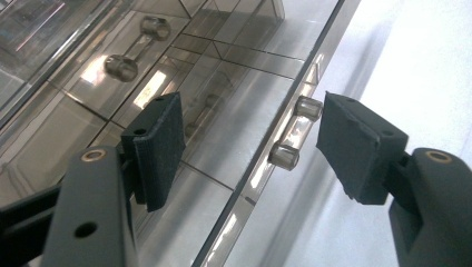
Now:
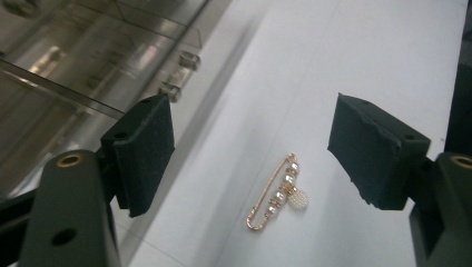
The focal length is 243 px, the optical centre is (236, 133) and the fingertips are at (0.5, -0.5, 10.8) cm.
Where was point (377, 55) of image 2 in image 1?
out of view
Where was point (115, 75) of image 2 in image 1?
[210, 119]
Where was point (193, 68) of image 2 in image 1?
[314, 119]
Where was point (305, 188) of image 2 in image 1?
out of view
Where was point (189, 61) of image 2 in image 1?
[311, 111]
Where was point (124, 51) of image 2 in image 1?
[220, 91]
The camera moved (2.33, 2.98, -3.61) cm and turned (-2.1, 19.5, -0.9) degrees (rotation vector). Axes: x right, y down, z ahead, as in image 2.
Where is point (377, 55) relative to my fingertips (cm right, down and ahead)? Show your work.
In image 1: out of view, so can't triangulate
Estimated depth ~ 20.5 cm
Right of the camera ~ 12.1 cm
Down from the camera ~ -6.7 cm
Offset = (right, down, depth) - fingertips = (12.1, -6.7, 20.5) - (0.5, -0.5, 10.8) = (11.6, -6.2, 9.7) cm
Between the fingers? no
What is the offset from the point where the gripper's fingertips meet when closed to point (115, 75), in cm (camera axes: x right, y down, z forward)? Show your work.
In image 1: (210, 119)
Lens distortion: small
Without the rotation = (210, 119) rotated by (2.1, -19.5, 0.9) degrees = (120, 107)
Disparity in y = 107 - 75 = 32 px
Pixels from centre = 107 - 133 = -26 px
Depth = (focal length * move down - pixels from centre * move ahead) / disparity = (243 * 2.98 - (-26) * (-3.61)) / 32 = (724.14 - 93.86) / 32 = 630.28 / 32 = 19.7 cm
Right of the camera = (x - centre x) * depth / focal length = (115 - 236) * 19.7 / 243 = -9.8 cm
Down from the camera = (y - centre y) * depth / focal length = (75 - 133) * 19.7 / 243 = -4.7 cm
Offset = (right, down, depth) - fingertips = (-9.8, -4.7, 19.7) - (0.5, -0.5, 10.8) = (-10.3, -4.2, 8.9) cm
Between the fingers? no
